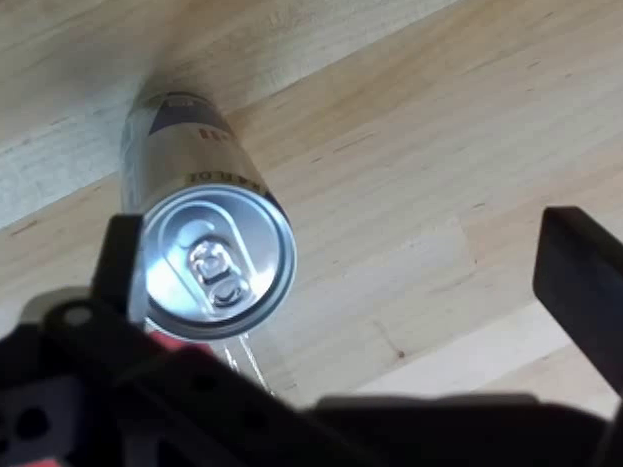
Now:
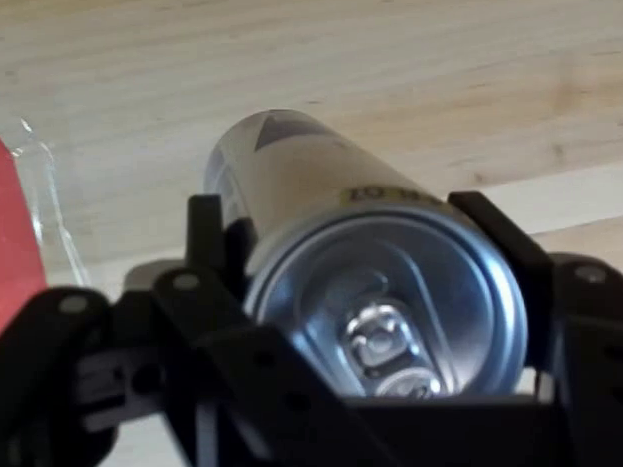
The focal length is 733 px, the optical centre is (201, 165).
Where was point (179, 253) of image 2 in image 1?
[380, 382]
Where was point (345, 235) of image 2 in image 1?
moved
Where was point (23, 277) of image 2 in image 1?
hidden
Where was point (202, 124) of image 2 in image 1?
[375, 255]
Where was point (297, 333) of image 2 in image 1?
moved
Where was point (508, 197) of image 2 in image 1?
out of view
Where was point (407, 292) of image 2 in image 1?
moved
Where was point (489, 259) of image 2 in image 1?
moved
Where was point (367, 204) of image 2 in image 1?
moved
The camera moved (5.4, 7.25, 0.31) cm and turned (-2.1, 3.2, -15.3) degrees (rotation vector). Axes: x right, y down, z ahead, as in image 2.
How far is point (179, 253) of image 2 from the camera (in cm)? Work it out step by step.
In image 1: (380, 382)
Lens distortion: small
Corrected for the turn = (380, 382) rotated by (2.1, -3.2, 15.3) degrees = (277, 385)
Parallax in y = 385 − 253 = 132 px
Pixels from centre = 385 − 165 = 220 px
Depth = (focal length × move down − pixels from centre × move ahead) / parallax = (733 × 7.25 − 220 × 0.31) / 132 = (5314.25 − 68.2) / 132 = 5246.05 / 132 = 39.7 cm
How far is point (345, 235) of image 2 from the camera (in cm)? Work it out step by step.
In image 1: it moved, so can't triangulate
Depth by eye ≈ 13.0 cm
